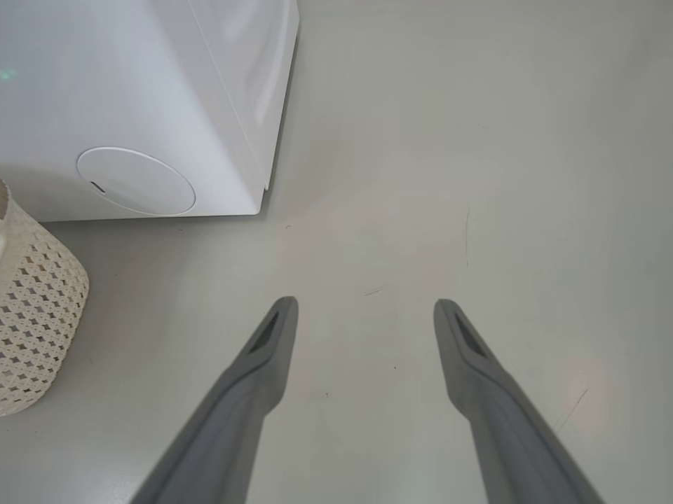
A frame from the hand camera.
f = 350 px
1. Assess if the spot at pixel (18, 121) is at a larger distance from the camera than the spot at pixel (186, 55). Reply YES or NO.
YES
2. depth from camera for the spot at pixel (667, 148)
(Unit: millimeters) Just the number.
389
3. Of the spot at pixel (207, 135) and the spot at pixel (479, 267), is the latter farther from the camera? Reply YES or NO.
YES
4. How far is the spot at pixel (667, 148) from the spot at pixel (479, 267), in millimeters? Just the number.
293
